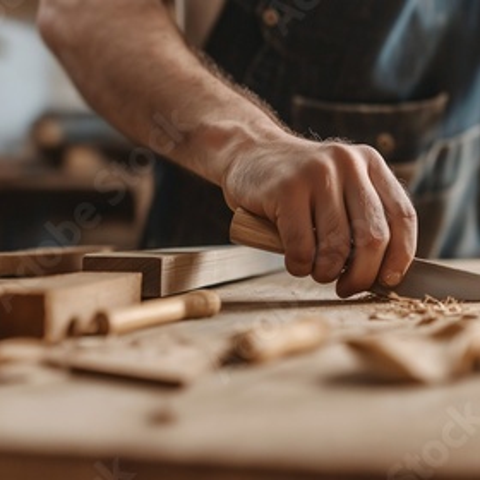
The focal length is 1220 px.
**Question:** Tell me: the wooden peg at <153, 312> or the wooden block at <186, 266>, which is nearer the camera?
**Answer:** the wooden peg

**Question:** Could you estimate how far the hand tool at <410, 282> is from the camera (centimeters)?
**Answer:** roughly 114.0 centimeters

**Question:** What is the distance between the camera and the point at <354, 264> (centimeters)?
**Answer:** roughly 109.0 centimeters

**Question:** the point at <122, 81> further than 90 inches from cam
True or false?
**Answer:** false

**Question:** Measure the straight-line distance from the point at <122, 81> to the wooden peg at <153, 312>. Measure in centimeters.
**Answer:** roughly 56.3 centimeters

